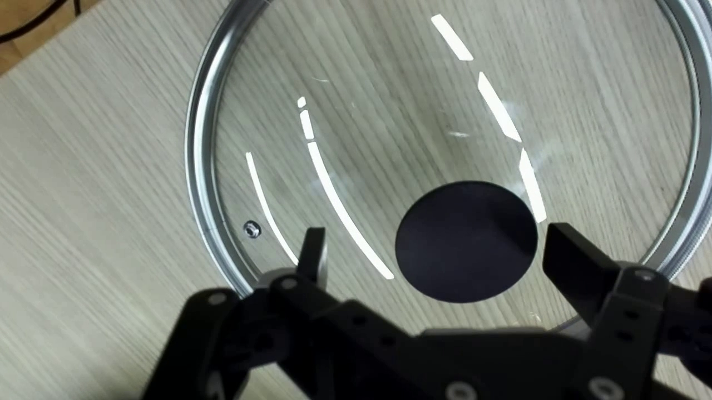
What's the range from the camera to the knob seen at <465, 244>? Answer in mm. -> Approximately 166 millimetres.
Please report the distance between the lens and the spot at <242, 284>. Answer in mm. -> Approximately 258 millimetres.
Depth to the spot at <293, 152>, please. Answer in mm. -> Approximately 224 millimetres.
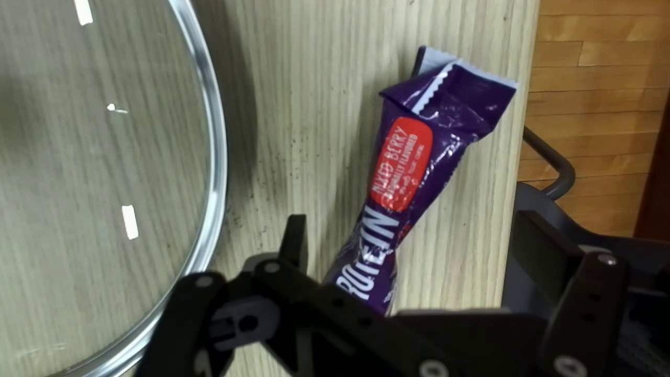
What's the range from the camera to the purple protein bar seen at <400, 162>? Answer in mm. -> Approximately 154 millimetres.
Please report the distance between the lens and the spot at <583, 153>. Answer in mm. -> Approximately 1071 millimetres.
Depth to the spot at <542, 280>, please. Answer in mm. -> Approximately 135 millimetres.
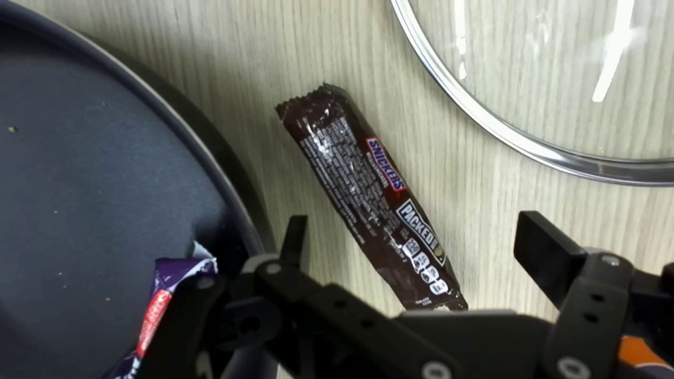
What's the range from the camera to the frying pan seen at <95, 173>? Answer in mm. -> Approximately 210 millimetres.
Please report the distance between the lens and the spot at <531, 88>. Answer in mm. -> Approximately 187 millimetres.
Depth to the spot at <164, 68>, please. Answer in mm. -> Approximately 196 millimetres.
